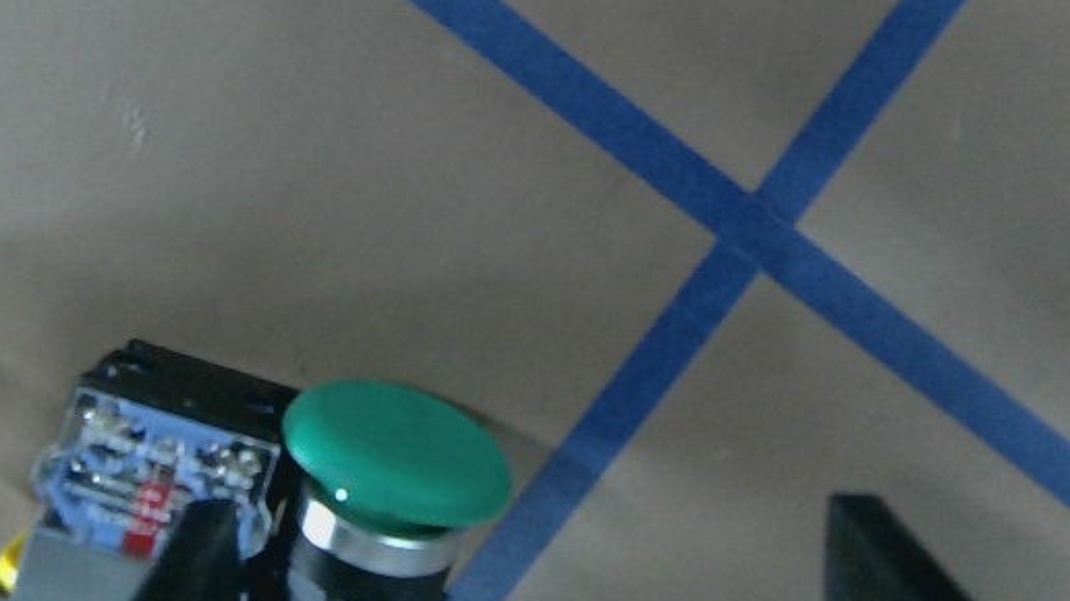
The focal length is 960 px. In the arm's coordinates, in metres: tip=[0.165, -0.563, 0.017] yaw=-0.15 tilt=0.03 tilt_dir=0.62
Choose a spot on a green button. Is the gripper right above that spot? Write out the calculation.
Green button: pixel (395, 463)
Going straight down, the gripper lands at: (526, 469)
Gap right in the image ≈ -0.023 m
Gap up in the image ≈ 0.015 m
Image right, in the arm's axes = (cos(yaw), sin(yaw)) = (cos(-0.15), sin(-0.15)) = (0.989, -0.149)
Image up, in the arm's axes = (-sin(yaw), cos(yaw)) = (0.149, 0.989)
Move = gap right × image right + gap up × image up = -0.023 × (0.989, -0.149) + 0.015 × (0.149, 0.989) = (-0.021, 0.018) m
Goal = tip + move = (0.165, -0.563) + (-0.021, 0.018) = (0.144, -0.545) m
Length of the move = √((-0.021)² + 0.018²) = 0.028 m
Lined up (within 0.02 m)? 0.028 ≥ 0.02, so no
